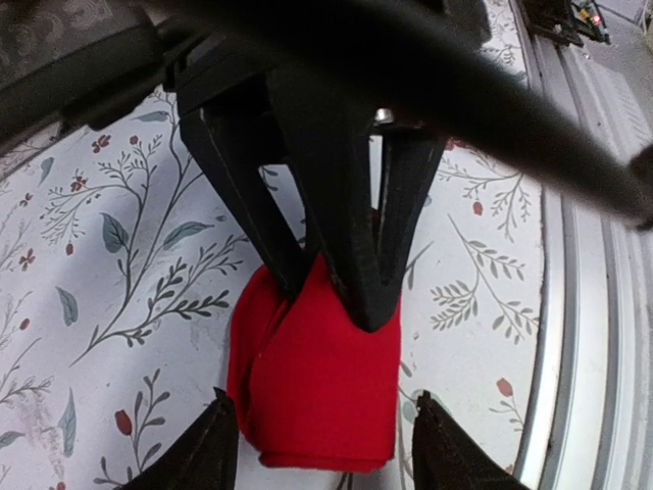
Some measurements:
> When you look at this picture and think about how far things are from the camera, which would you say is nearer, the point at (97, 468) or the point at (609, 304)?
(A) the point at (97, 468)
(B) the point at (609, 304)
(A) the point at (97, 468)
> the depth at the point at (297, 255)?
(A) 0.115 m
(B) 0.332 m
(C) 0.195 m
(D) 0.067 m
(A) 0.115 m
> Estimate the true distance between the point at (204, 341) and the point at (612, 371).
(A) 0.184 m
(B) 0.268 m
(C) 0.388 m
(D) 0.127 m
(A) 0.184 m
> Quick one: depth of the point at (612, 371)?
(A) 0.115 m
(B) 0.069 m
(A) 0.115 m
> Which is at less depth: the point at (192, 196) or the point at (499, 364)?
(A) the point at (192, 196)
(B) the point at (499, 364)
(B) the point at (499, 364)
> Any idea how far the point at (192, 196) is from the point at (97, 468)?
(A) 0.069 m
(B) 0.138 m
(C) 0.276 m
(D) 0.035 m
(B) 0.138 m
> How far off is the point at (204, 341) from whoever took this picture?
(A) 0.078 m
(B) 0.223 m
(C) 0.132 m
(C) 0.132 m
